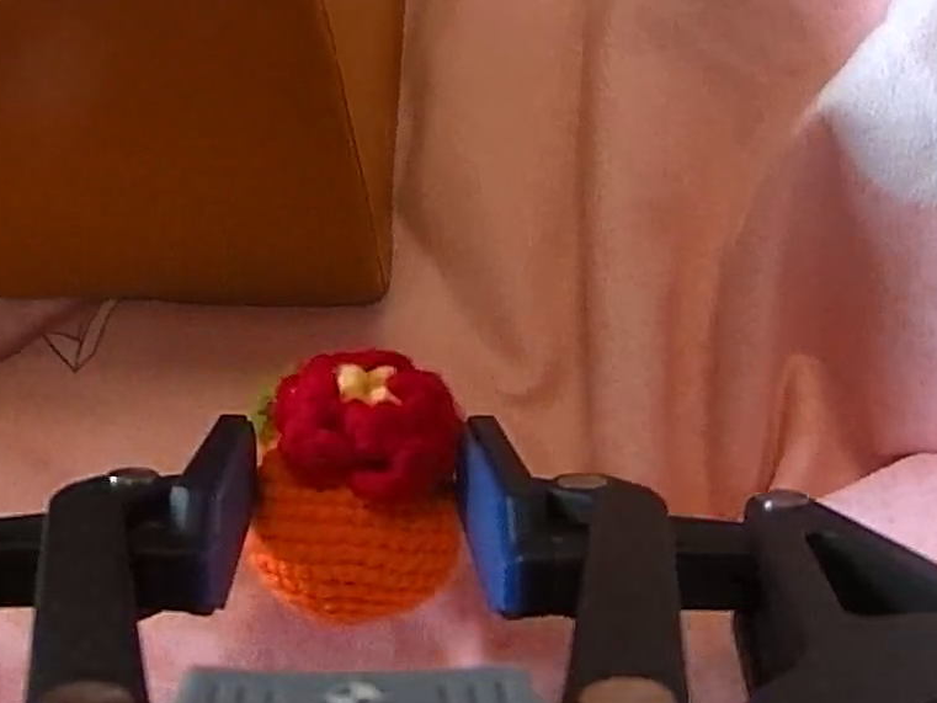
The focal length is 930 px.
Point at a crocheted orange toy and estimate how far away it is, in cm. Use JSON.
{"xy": [351, 537], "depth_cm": 12.7}
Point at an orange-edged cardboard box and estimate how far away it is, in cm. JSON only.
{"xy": [166, 137], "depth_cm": 17.9}
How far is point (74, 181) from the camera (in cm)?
19.6
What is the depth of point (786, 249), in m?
0.173
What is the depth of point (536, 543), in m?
0.093
